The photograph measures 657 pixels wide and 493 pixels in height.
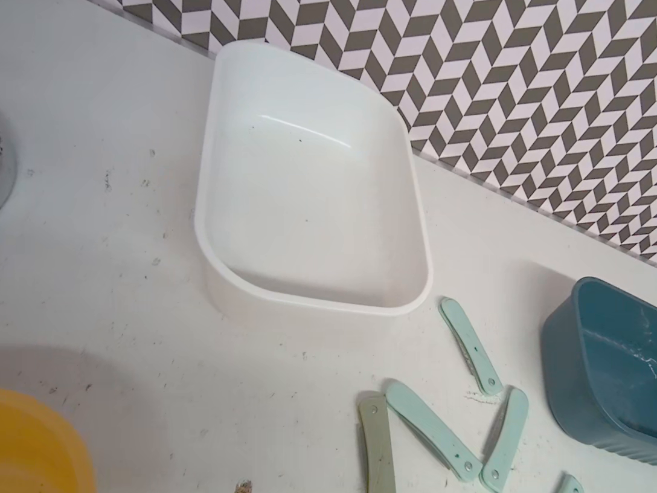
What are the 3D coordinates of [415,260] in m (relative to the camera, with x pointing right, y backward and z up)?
(0.074, -0.329, -0.012)

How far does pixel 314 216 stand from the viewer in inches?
15.41

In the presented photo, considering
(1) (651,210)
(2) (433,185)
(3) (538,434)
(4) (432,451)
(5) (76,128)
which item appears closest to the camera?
(4) (432,451)

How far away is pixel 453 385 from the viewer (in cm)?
33.6

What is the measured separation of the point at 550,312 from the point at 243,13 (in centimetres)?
44.0

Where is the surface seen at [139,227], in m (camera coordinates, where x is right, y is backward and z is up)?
(-0.132, -0.337, 0.009)

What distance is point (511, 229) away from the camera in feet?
1.60

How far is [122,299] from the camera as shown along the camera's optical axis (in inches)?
11.86

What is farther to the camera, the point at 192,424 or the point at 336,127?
the point at 336,127

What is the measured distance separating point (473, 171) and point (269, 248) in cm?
32.9

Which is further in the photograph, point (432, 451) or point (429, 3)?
point (429, 3)

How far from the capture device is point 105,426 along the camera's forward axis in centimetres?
25.4

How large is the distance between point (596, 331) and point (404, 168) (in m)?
0.31

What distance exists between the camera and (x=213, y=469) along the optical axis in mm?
251

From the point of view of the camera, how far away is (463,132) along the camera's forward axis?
1.689 feet

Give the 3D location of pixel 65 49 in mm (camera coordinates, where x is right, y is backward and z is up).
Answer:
(-208, -422, 146)

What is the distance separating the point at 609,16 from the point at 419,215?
0.974ft

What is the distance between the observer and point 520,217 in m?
0.51

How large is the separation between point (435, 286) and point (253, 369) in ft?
0.64

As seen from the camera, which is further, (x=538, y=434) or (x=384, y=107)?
(x=384, y=107)

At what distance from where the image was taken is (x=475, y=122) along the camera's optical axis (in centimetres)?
50.4

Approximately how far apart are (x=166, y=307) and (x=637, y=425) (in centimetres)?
48.0

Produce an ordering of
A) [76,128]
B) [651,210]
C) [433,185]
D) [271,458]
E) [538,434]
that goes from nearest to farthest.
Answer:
[271,458] → [538,434] → [76,128] → [433,185] → [651,210]
